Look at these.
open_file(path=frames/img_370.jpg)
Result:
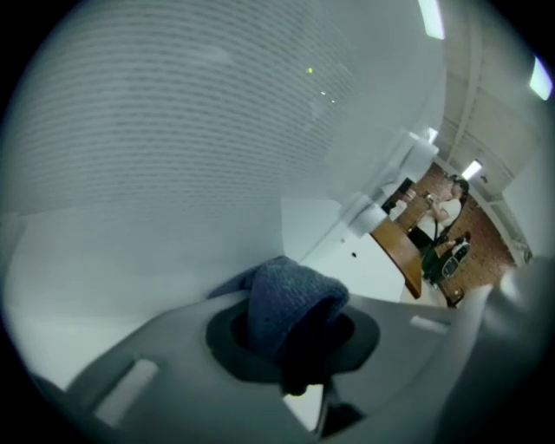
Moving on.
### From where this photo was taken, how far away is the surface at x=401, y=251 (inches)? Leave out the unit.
18.7

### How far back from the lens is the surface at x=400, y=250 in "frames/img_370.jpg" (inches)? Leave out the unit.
18.9

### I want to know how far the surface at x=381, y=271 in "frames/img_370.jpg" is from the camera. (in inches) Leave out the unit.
10.2

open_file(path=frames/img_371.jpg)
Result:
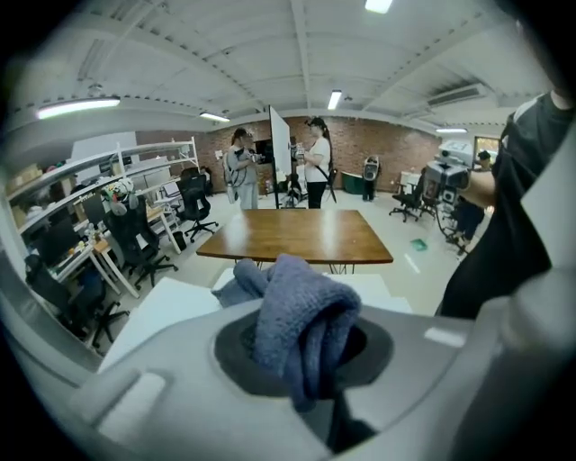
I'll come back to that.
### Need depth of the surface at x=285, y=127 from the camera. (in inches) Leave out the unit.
73.0

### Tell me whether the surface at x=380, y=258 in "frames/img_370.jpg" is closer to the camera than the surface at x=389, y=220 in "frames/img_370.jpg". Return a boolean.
true

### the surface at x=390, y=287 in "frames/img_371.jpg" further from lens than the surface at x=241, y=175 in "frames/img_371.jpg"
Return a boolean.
false

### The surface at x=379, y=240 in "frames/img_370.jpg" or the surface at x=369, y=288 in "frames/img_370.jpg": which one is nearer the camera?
surface at x=369, y=288 in "frames/img_370.jpg"

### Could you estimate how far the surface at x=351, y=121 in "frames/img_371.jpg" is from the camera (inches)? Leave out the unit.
131.6

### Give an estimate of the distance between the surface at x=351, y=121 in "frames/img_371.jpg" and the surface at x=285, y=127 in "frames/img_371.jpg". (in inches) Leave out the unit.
117.0

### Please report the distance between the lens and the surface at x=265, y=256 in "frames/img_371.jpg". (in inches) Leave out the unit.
23.9

